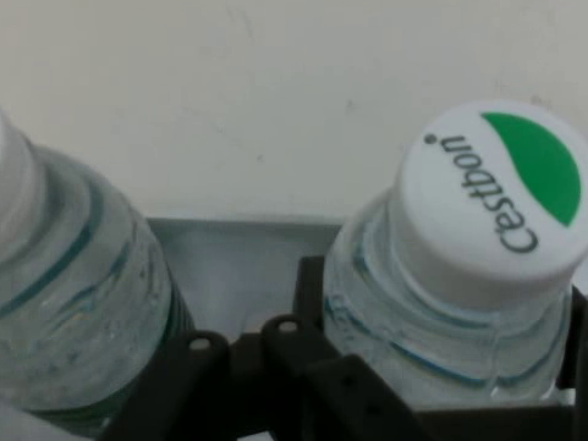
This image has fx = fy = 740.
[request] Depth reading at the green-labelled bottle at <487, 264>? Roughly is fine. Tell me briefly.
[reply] The depth of the green-labelled bottle at <487, 264> is 0.12 metres.
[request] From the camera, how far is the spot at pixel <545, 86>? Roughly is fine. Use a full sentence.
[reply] Measured from the camera, the spot at pixel <545, 86> is 0.34 metres away.
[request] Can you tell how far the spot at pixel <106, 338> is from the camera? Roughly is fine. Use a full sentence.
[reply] As far as I can tell, the spot at pixel <106, 338> is 0.19 metres from the camera.
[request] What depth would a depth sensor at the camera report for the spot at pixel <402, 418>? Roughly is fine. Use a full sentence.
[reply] The spot at pixel <402, 418> appears at a camera distance of 0.10 metres.
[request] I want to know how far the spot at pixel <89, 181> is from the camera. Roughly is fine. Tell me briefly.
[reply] The depth of the spot at pixel <89, 181> is 0.18 metres.
